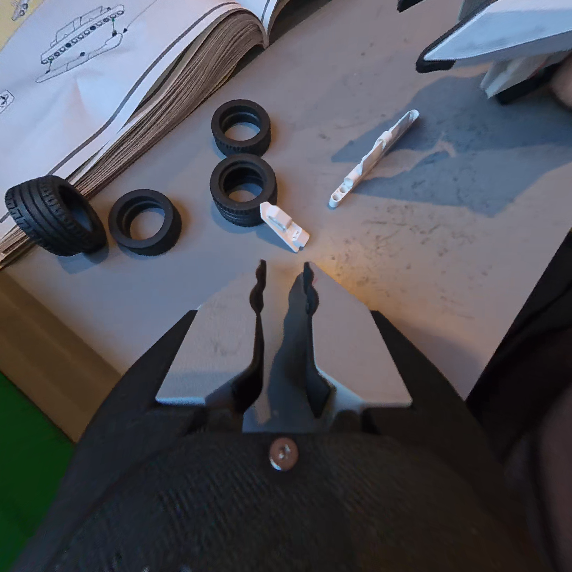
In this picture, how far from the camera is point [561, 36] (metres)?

0.099 metres.

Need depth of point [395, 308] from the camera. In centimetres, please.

16.1 centimetres.

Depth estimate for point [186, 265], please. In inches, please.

6.5 inches.

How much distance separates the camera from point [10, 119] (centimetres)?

15.9 centimetres.

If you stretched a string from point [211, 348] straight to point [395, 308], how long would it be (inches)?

5.0 inches.

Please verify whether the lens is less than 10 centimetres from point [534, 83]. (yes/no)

No.

